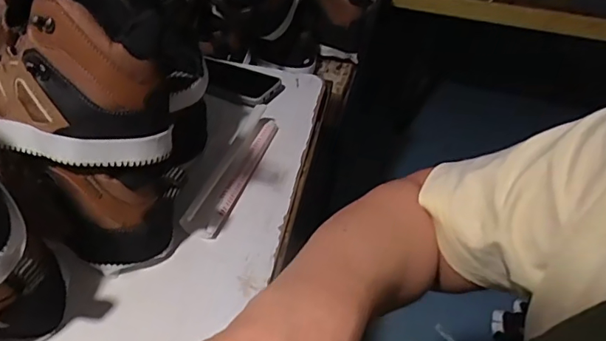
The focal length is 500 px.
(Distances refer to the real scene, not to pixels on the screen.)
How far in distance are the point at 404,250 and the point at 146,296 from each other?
0.830ft

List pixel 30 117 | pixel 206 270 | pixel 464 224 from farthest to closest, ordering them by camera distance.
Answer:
pixel 206 270, pixel 30 117, pixel 464 224

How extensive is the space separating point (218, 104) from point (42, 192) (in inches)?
13.22

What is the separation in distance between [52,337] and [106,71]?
0.225m

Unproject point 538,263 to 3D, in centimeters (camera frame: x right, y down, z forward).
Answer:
(13.3, 5.4, 31.1)

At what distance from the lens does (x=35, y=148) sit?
0.374 metres

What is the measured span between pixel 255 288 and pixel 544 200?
0.848ft

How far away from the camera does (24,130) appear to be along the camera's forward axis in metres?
0.370

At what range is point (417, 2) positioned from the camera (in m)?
1.671

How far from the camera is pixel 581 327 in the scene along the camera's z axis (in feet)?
0.874

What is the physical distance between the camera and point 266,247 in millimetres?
512

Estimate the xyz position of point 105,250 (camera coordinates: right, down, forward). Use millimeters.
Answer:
(-179, 72, 434)

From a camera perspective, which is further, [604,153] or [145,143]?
[145,143]

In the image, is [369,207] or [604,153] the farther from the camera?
[369,207]

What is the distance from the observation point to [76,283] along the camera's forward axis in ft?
1.407

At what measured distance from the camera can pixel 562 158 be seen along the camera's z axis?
0.983 ft

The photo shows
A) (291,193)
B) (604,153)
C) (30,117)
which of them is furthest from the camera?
(291,193)

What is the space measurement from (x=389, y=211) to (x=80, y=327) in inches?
10.82

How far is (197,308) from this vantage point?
0.449 metres

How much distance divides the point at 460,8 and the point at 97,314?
156.5 centimetres

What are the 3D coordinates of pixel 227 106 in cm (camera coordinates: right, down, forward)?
(-11.0, -9.2, 71.3)

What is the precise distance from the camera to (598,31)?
161.8cm

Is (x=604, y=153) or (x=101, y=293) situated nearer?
(x=604, y=153)
